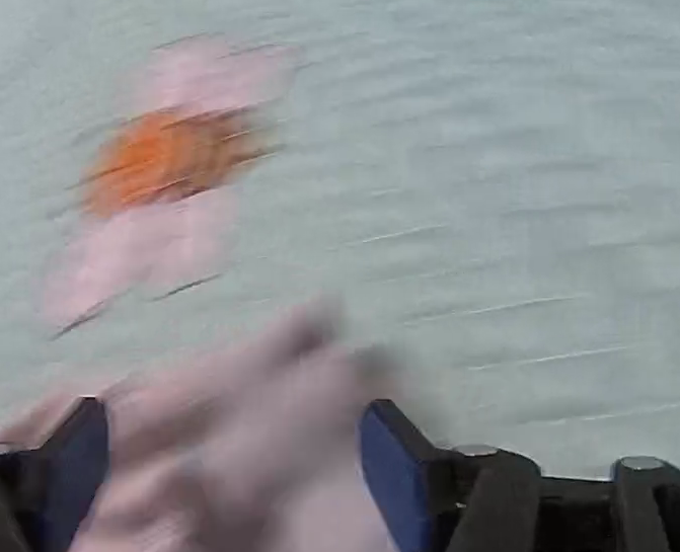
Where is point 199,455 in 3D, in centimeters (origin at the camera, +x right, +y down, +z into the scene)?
(-4.0, 5.2, 21.3)

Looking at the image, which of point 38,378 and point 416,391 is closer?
point 416,391

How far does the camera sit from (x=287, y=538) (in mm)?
181

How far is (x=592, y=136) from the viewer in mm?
204

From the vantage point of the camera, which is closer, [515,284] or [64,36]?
[515,284]

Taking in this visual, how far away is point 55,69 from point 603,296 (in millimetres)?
353

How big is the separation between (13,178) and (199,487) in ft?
0.77

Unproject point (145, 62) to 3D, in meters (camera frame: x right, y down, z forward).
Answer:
(-0.095, -0.106, 0.356)

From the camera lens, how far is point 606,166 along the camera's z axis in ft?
0.65

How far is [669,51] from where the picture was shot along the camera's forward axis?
0.667ft

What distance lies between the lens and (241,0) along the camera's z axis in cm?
34.0

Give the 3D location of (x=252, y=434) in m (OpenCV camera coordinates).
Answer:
(-0.024, 0.044, 0.207)

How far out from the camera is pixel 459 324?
19.5 cm

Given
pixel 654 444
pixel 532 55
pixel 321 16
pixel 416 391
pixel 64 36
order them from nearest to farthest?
1. pixel 654 444
2. pixel 416 391
3. pixel 532 55
4. pixel 321 16
5. pixel 64 36

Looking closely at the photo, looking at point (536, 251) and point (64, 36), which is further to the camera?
point (64, 36)

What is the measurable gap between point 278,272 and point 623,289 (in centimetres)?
10.8

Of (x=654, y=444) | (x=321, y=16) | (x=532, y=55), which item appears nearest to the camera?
(x=654, y=444)

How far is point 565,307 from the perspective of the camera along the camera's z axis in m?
0.18

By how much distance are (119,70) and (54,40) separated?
10.9cm

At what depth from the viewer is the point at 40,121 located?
1.269 ft

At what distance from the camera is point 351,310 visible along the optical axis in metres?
0.22

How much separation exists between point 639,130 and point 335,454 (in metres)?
0.12

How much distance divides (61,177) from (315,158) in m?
0.15
